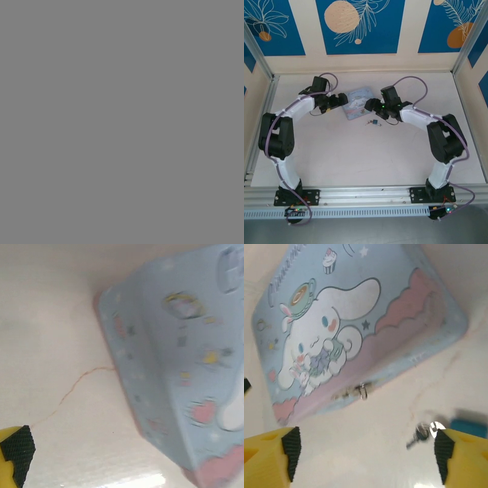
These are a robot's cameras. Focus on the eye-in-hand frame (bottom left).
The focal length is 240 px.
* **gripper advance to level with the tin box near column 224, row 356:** 4.6cm
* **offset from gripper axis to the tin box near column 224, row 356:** right: 4.1cm and up: 1.2cm
